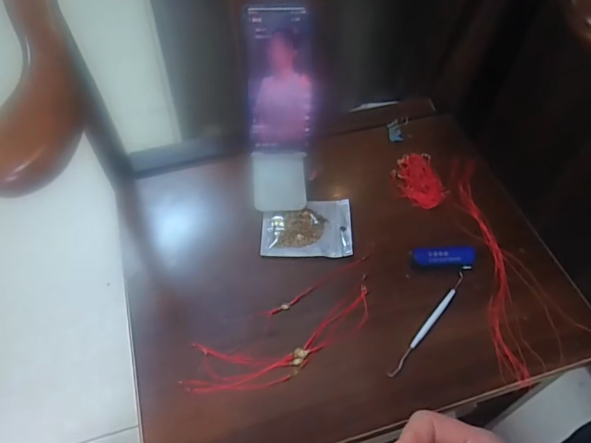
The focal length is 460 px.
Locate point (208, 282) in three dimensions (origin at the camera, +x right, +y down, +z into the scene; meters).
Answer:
(-0.097, 0.069, 0.521)

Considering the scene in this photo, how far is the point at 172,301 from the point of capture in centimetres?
50.5

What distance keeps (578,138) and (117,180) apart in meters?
0.70

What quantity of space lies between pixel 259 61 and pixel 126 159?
210 millimetres

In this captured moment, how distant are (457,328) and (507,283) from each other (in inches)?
3.44

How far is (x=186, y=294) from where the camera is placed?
51.0cm

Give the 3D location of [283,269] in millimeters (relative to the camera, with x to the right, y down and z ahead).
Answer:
(-14, 55, 531)

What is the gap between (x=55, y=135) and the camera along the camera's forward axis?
335 mm

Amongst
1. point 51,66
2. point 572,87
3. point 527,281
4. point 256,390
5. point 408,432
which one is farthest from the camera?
point 572,87

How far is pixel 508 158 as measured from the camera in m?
0.87

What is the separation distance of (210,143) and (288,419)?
1.254 feet

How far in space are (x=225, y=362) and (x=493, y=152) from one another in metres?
0.69

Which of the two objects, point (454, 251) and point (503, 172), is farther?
point (503, 172)

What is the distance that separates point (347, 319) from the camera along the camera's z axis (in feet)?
1.61

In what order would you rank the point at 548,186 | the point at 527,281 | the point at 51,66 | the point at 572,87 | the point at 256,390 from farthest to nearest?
the point at 548,186, the point at 572,87, the point at 527,281, the point at 256,390, the point at 51,66

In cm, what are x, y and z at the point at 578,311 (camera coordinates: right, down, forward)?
(30.3, 9.6, 49.7)

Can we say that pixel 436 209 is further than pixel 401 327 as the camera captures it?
Yes

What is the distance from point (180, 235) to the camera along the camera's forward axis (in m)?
0.56

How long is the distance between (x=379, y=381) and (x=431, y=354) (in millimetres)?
62

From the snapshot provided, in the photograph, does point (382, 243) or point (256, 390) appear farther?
point (382, 243)

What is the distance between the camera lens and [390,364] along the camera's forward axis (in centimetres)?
46.4

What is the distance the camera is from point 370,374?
18.03 inches

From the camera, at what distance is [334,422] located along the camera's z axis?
43.2cm
